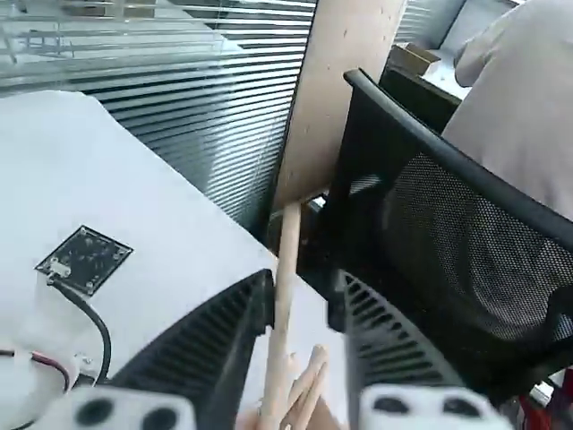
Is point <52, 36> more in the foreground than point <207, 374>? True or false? false
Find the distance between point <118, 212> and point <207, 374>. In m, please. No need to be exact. 0.42
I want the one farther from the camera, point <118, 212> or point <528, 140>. point <528, 140>
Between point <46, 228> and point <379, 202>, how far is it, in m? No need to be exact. 0.48
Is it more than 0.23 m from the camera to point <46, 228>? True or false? true
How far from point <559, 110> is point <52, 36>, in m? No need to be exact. 0.77
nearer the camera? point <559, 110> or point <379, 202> point <559, 110>
